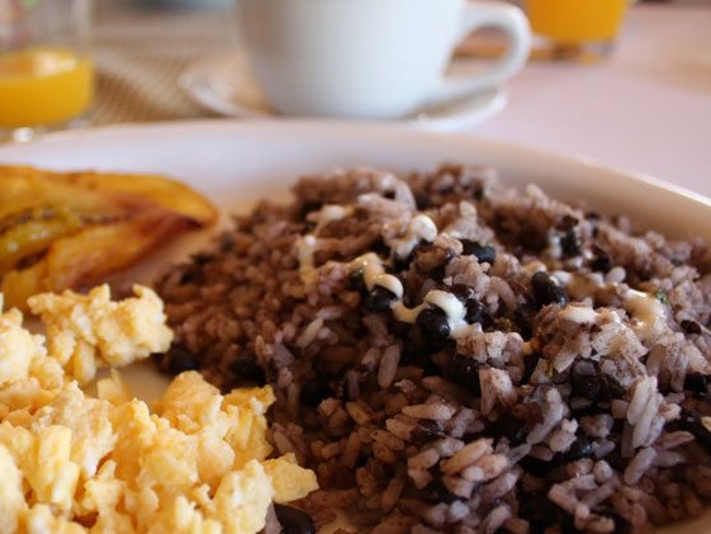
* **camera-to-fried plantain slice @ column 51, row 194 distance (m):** 0.441
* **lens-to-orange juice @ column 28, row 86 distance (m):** 0.545
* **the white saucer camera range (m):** 0.563
